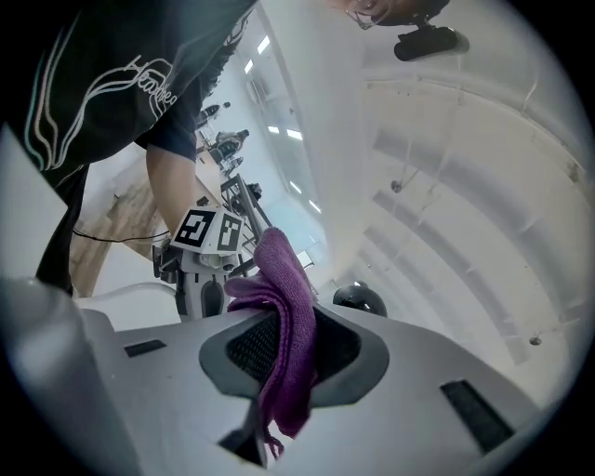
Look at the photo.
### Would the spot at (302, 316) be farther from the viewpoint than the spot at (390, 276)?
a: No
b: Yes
a

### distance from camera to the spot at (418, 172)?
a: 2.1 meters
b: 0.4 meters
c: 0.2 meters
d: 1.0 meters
a

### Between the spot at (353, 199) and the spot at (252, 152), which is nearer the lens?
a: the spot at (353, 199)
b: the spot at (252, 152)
a

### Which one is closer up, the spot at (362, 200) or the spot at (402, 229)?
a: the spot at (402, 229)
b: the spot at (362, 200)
a

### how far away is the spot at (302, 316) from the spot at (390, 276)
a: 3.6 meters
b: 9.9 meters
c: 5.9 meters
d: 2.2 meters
c

